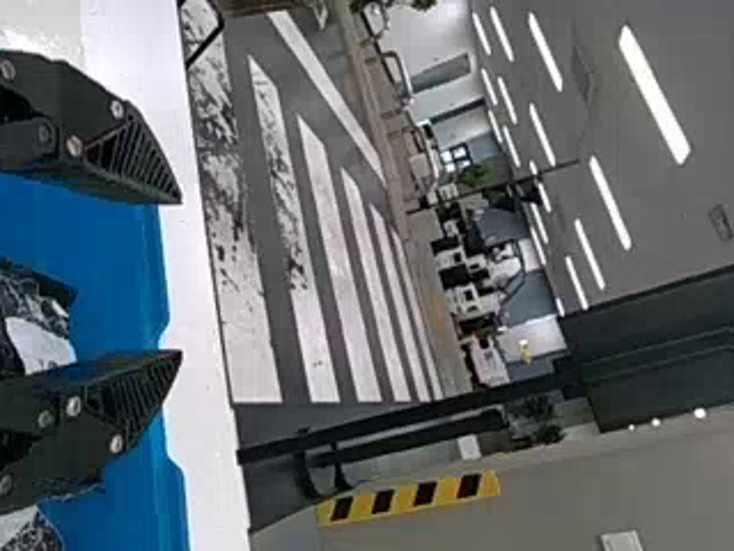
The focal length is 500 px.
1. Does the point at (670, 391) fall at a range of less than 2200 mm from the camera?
Yes
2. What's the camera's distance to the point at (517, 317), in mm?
9996 mm
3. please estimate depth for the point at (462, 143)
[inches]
328.7 in
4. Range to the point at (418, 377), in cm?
514.1 cm
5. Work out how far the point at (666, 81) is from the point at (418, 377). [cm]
333.2 cm
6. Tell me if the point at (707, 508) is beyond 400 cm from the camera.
No
